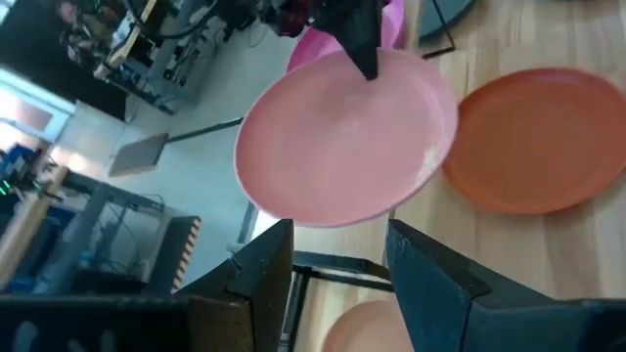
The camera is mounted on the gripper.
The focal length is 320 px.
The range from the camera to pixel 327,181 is 28 centimeters.
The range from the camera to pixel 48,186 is 247 centimeters.
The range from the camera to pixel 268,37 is 304 centimeters.
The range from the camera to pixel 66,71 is 361 centimeters.
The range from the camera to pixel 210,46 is 385 centimeters.
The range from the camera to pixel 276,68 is 271 centimeters.
